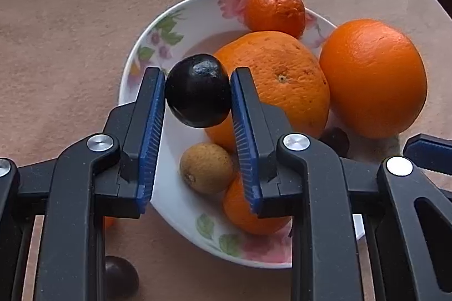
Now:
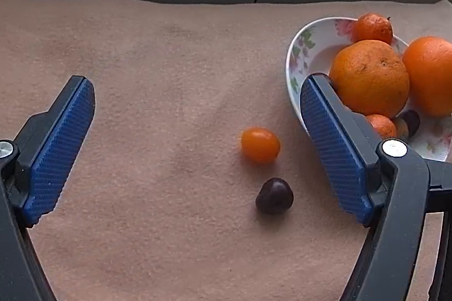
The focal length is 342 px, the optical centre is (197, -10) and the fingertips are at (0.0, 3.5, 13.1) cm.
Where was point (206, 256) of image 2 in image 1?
out of view
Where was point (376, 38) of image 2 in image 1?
[276, 27]
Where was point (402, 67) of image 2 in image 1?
[317, 78]
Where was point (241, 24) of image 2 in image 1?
[84, 9]
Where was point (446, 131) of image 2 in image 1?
[390, 152]
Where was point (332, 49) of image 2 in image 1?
[215, 39]
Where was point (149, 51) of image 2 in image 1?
out of view
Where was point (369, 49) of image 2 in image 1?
[258, 52]
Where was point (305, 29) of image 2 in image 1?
[164, 16]
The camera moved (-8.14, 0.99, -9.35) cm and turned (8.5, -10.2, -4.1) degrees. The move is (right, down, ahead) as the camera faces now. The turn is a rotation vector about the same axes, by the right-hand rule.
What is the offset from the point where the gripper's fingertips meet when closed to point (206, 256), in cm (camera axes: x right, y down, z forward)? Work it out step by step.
Same point in image 1: out of view, so can't triangulate
Estimated depth: about 15.8 cm
Right of the camera: about 0.5 cm
Down from the camera: about 15.8 cm
Offset = (right, down, depth) - fingertips = (0.5, 15.8, 15.8) - (0.0, 3.5, 13.1) = (0.5, 12.3, 2.7) cm
If I closed now, would that point be between the fingertips? no
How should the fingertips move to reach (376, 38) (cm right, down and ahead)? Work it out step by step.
Same point in image 1: (276, 27)
Lens distortion: too large to triangulate
Estimated depth: about 27.6 cm
Right of the camera: about 16.1 cm
Down from the camera: about 4.3 cm
Offset = (right, down, depth) - fingertips = (16.1, 4.3, 27.6) - (0.0, 3.5, 13.1) = (16.1, 0.8, 14.5) cm
If I closed now, would that point be between the fingertips? no
